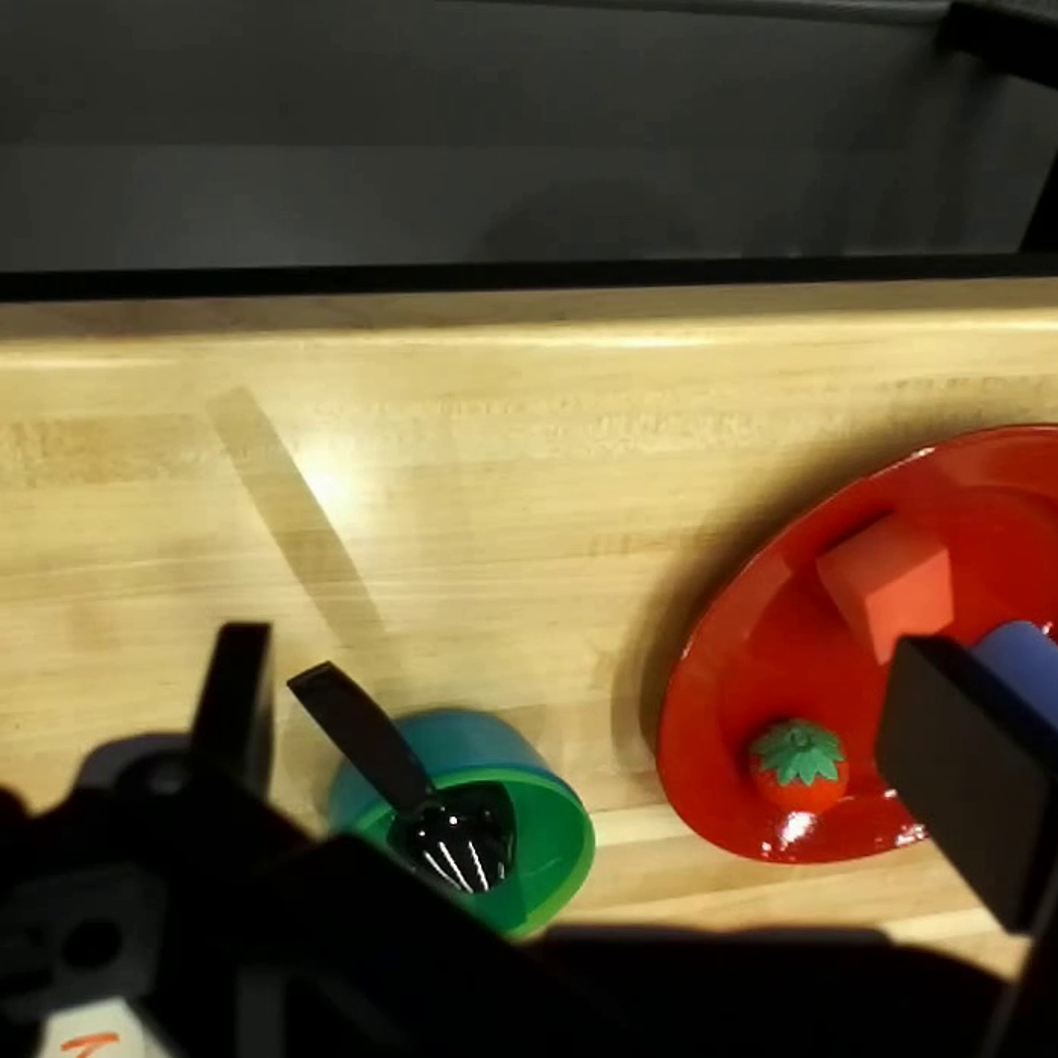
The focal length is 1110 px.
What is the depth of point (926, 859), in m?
0.648
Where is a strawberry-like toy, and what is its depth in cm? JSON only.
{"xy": [797, 764], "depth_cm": 52.9}
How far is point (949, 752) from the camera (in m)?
0.142
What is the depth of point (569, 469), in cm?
43.4
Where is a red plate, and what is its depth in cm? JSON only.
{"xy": [1048, 498], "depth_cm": 48.6}
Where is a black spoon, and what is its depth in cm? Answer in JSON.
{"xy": [454, 821], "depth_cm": 45.6}
